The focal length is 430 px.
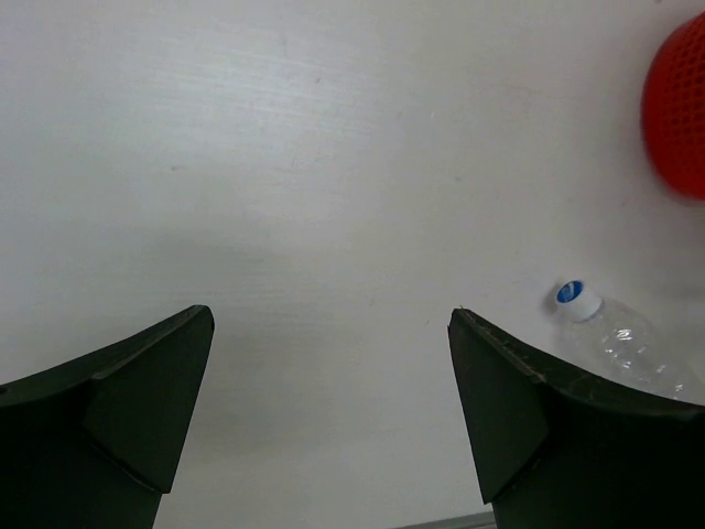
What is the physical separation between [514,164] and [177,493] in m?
0.37

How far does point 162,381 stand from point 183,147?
21.1 centimetres

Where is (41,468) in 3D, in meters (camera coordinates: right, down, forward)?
(-0.048, 0.032, 0.068)

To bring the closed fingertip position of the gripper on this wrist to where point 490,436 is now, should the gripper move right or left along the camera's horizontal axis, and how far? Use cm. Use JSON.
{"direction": "right", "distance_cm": 4.2}

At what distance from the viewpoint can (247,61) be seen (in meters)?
0.29

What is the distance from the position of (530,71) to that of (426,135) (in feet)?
0.35

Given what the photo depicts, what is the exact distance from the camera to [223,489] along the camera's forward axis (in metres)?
0.33

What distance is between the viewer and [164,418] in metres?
0.11

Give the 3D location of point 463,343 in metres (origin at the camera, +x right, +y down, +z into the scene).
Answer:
(0.036, 0.023, 0.132)

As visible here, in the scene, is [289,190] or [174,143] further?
[289,190]

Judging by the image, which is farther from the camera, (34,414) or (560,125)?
(560,125)

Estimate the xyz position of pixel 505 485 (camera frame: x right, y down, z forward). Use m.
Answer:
(0.037, 0.049, 0.098)

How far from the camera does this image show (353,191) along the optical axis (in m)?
0.32

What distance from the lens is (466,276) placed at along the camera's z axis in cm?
36.1

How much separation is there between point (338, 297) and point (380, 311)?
0.122 ft

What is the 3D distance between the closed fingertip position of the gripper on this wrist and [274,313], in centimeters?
17.5

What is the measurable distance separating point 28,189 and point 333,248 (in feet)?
0.65

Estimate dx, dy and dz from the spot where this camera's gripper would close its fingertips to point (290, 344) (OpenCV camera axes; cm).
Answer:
(-3.5, 4.0, 17.5)

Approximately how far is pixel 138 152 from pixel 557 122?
1.088 ft

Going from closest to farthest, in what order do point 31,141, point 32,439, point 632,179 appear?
1. point 32,439
2. point 31,141
3. point 632,179

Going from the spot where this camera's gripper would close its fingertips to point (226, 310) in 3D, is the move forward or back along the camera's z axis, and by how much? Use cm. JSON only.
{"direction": "forward", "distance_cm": 15.8}

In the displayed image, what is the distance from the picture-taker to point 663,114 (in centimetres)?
37.6

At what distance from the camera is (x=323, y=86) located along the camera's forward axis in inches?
11.95

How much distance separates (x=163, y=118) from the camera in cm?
27.7

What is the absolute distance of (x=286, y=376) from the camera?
327 millimetres

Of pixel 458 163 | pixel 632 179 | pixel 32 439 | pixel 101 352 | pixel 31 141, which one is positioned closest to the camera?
pixel 32 439

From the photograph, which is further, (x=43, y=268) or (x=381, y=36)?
(x=381, y=36)
